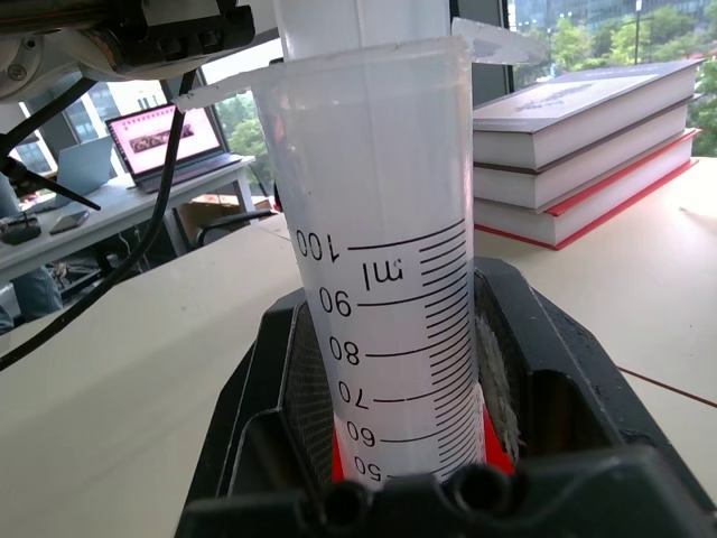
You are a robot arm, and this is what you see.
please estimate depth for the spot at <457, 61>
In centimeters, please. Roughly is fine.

7cm.

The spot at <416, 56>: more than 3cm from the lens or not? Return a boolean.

True

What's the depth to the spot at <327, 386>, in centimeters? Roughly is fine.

9cm.

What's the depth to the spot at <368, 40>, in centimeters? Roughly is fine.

6cm.

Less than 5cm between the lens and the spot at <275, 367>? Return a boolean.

False

